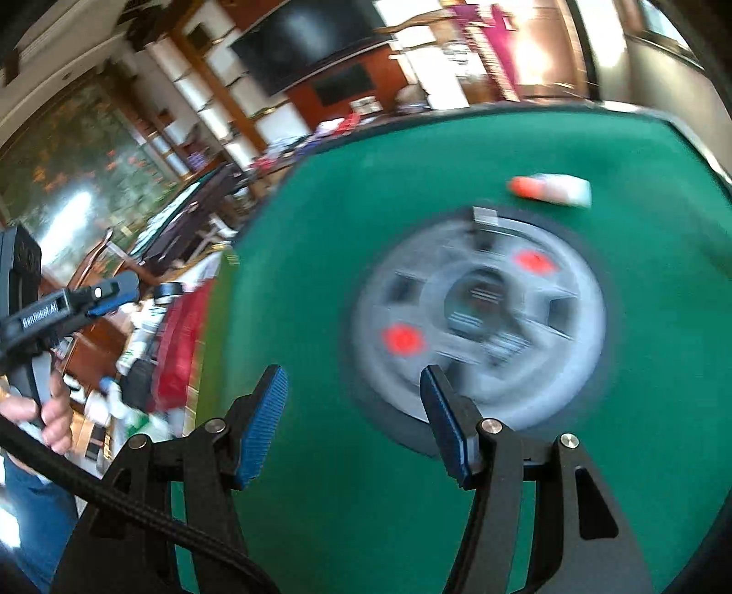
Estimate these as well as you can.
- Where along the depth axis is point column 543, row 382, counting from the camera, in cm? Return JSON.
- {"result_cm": 14.0}
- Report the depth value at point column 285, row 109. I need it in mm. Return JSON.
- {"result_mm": 2093}
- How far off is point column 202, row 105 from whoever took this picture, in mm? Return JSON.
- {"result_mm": 2068}
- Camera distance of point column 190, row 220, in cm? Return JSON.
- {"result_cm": 141.3}
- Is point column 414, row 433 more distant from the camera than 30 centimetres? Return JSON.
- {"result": false}
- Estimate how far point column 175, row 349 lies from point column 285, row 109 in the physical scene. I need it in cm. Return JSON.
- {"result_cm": 259.5}
